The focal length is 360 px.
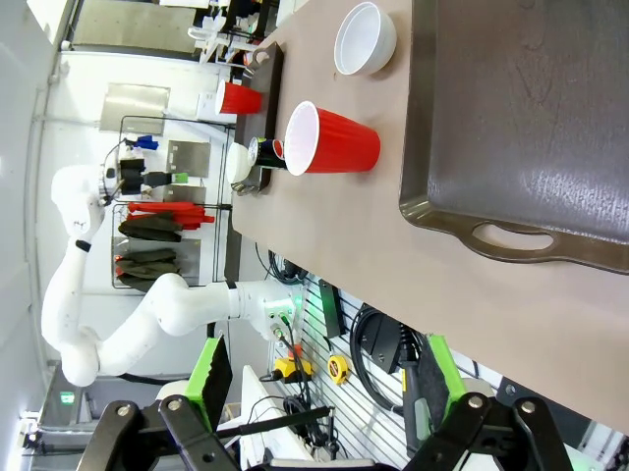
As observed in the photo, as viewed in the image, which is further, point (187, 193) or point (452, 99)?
point (187, 193)

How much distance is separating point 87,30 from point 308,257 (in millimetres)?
4351

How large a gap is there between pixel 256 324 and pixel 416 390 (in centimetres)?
57.3

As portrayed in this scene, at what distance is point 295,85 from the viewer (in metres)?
0.73

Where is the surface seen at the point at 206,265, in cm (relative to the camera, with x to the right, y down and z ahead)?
(-139.6, 27.6, 428.1)

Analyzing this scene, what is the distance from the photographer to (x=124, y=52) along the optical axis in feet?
10.10

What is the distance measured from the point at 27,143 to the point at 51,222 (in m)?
0.98

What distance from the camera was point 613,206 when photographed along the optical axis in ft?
0.67

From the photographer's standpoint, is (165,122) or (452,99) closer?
(452,99)

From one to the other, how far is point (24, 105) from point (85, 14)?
1604mm

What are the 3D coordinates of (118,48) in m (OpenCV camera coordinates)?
(-2.180, -2.115, 3.035)

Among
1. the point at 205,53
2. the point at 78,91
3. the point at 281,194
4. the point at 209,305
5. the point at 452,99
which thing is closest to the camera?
the point at 452,99

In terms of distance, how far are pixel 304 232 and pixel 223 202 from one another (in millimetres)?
3661

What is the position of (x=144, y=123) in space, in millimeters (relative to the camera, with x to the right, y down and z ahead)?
(-1899, -1309, 3423)

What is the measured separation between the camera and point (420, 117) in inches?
14.93

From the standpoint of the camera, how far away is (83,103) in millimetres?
3020

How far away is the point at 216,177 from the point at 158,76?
1.37 meters

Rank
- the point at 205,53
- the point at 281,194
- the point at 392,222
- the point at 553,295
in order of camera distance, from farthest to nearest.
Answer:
the point at 205,53
the point at 281,194
the point at 392,222
the point at 553,295

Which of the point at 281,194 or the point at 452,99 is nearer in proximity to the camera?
the point at 452,99

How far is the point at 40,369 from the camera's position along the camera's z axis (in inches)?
123.02

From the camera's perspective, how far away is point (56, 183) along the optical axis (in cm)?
69.1

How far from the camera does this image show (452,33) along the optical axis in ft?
1.11

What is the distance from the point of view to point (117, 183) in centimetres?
72.6
